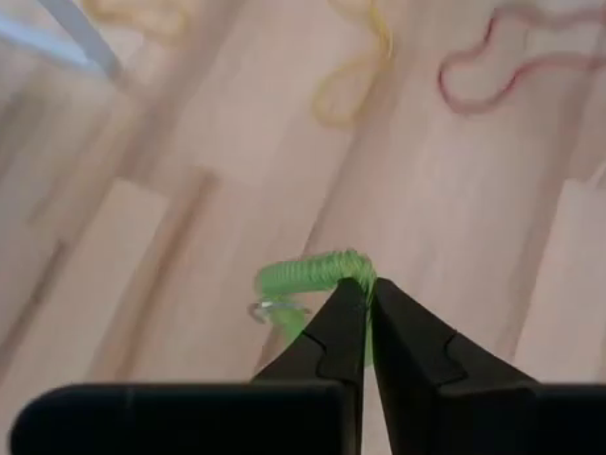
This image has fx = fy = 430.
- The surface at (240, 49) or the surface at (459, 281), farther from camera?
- The surface at (240, 49).
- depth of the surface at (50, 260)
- 10.8 inches.
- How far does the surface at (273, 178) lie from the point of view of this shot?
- 10.9 inches.
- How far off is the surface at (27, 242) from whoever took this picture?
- 11.0 inches.
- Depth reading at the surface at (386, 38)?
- 11.6 inches.
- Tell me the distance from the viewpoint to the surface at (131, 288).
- 10.5 inches.
